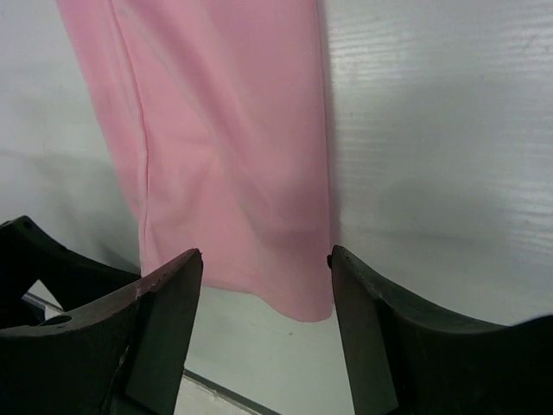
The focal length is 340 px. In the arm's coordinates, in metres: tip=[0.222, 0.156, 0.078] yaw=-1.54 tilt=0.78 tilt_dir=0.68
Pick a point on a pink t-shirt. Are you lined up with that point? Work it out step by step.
Pink t-shirt: pixel (233, 130)
Spot straight below the gripper: (308, 227)
Gap right in the picture ≈ -0.049 m
Gap up in the picture ≈ 0.050 m
Picture right, in the arm's axes = (cos(yaw), sin(yaw)) = (cos(-1.54), sin(-1.54)) = (0.031, -1.000)
Picture up, in the arm's axes = (-sin(yaw), cos(yaw)) = (1.000, 0.031)
Move = gap right × picture right + gap up × picture up = -0.049 × (0.031, -1.000) + 0.050 × (1.000, 0.031) = (0.048, 0.051) m
Target = tip + move = (0.222, 0.156) + (0.048, 0.051) = (0.270, 0.207) m
Distance to move = √(0.048² + 0.051²) = 0.070 m
Lined up (within 0.02 m)? 0.070 ≥ 0.02, so no
